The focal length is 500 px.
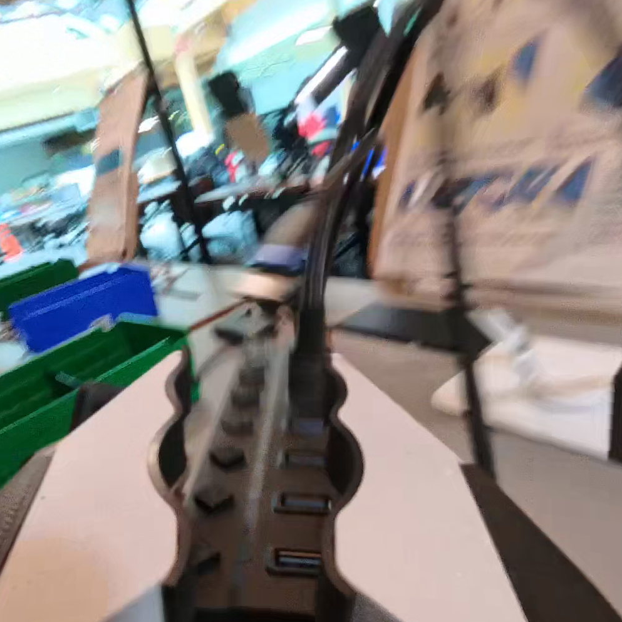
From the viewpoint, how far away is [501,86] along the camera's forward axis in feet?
1.47

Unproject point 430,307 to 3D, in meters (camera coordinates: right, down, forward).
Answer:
(0.175, 0.006, 0.799)

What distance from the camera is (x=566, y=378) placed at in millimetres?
522

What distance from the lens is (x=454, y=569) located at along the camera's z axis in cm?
6.9

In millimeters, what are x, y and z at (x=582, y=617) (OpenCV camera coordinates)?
(36, 41, 64)

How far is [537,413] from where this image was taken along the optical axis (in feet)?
1.60

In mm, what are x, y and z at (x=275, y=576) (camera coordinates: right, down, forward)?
(-7, 54, 94)

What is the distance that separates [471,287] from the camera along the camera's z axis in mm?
436

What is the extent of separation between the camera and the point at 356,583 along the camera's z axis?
0.07 metres

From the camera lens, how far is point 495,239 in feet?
1.40

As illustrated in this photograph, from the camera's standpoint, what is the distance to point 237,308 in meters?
0.97

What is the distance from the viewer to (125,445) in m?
0.09
